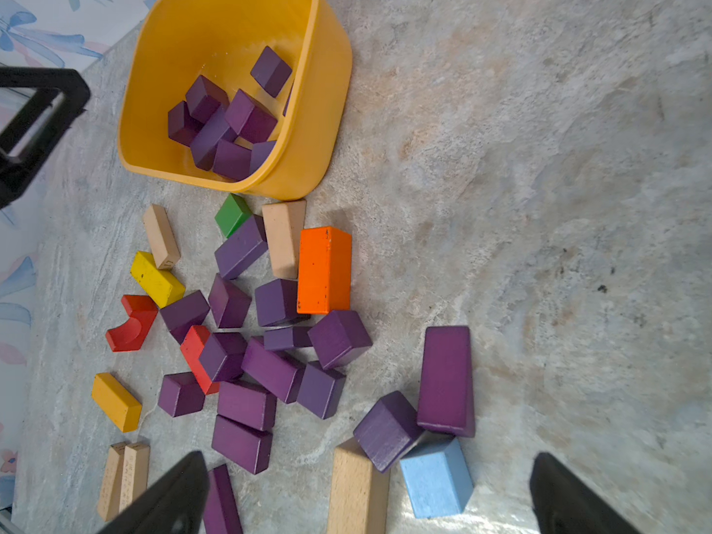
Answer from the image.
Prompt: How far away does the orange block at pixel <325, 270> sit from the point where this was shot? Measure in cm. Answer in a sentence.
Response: From where the picture was taken, the orange block at pixel <325, 270> is about 25.3 cm away.

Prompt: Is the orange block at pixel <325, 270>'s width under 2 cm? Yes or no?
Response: No

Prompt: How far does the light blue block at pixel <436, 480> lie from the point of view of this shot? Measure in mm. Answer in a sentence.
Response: The distance from the camera to the light blue block at pixel <436, 480> is 201 mm.

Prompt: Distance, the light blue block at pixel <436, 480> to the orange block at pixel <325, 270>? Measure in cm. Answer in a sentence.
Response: The Euclidean distance from the light blue block at pixel <436, 480> to the orange block at pixel <325, 270> measures 15.1 cm.

